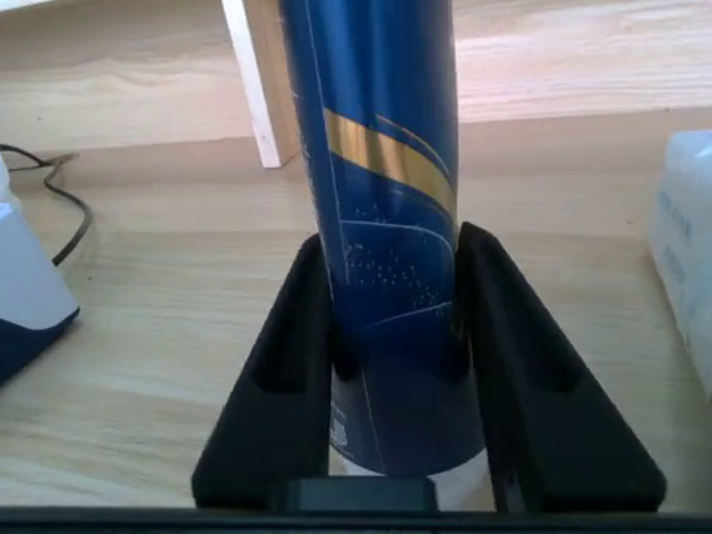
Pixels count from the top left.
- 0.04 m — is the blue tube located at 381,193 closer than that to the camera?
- No.
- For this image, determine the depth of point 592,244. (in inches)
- 9.8 in, roughly.
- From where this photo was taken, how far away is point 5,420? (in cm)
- 20.6 cm, roughly.
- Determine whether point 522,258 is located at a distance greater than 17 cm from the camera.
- Yes.
